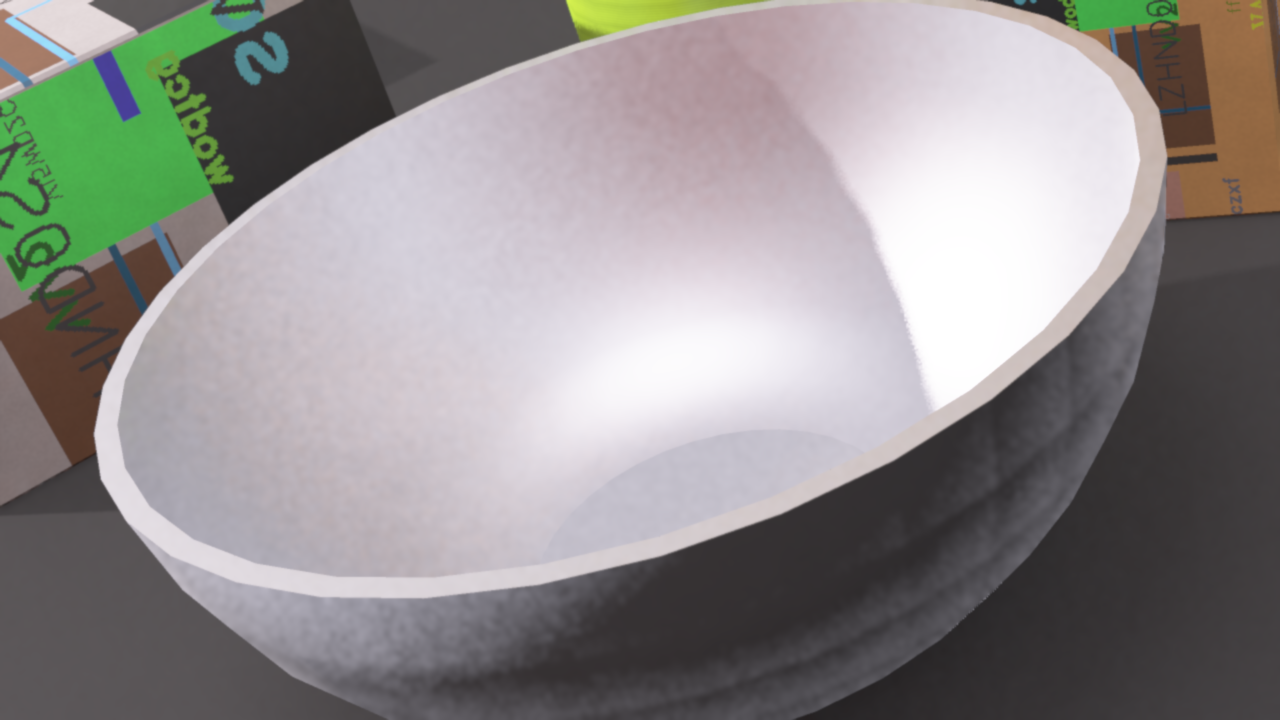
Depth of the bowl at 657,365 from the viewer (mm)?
284 millimeters.

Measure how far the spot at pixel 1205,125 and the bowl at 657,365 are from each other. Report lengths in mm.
96 millimeters.

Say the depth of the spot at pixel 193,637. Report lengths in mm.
275 millimeters.

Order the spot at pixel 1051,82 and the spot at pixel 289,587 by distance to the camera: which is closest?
The spot at pixel 289,587.

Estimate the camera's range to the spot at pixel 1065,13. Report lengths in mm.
278 millimeters.

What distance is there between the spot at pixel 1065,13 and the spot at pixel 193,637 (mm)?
170 millimeters.

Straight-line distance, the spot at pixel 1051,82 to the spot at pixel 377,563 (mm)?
116 millimeters.

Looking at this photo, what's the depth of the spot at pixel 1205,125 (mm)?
281 millimeters.

